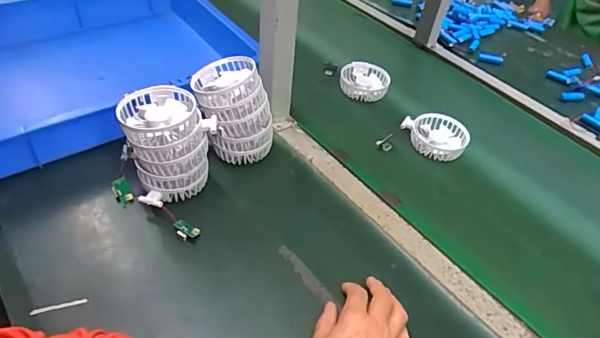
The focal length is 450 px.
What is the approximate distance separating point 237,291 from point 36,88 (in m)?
0.507

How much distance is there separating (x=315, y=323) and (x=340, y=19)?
757 millimetres

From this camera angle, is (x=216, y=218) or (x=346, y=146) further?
(x=346, y=146)

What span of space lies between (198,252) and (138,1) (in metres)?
0.566

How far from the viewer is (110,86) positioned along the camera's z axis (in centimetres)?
74.9

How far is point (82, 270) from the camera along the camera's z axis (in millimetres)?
524

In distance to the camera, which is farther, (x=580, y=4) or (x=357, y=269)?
(x=580, y=4)

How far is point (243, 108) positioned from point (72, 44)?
16.55 inches

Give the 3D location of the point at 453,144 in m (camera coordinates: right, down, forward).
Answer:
(0.243, -0.039, 0.697)

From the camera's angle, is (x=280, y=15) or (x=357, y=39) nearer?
(x=280, y=15)

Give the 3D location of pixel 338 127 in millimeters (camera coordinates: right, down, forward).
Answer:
(66, -70, 749)

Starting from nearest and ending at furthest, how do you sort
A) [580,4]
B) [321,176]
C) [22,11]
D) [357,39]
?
[321,176], [22,11], [357,39], [580,4]

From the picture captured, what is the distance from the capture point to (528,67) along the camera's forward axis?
918 mm

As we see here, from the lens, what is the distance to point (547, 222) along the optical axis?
0.607m

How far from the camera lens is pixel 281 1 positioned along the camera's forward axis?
0.582 metres

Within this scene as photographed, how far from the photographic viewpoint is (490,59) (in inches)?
35.98

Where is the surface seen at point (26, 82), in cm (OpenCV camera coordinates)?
(-45.4, -14.5, 74.8)

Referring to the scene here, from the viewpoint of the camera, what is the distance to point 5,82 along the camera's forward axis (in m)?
0.736

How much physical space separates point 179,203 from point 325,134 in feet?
0.885

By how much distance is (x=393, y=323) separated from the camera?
0.464 m

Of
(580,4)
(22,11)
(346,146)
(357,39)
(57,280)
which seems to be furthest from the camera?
(580,4)

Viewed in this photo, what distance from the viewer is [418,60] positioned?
3.122 ft

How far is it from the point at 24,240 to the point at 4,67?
1.221 ft
